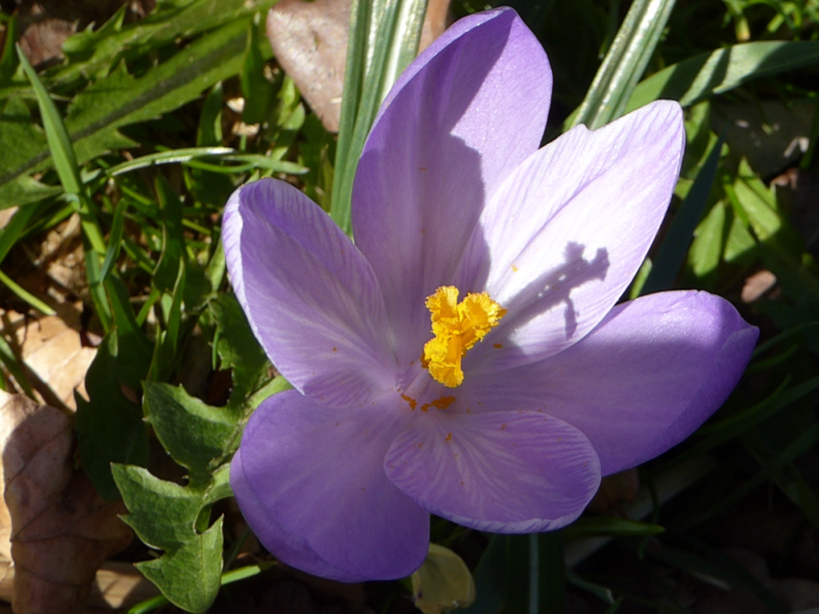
how far between the purple crocus flower at pixel (468, 320) and the crocus petal at pixel (443, 157)
21 mm
What does the purple crocus flower at pixel (468, 320) measure across?
70 mm
how long is the crocus petal at pixel (443, 157)
43 mm
What depth does the camera see the purple crocus flower at pixel (468, 320) at?
149 mm
Compute the depth of the crocus petal at pixel (443, 157) in camera coordinates.
154 mm
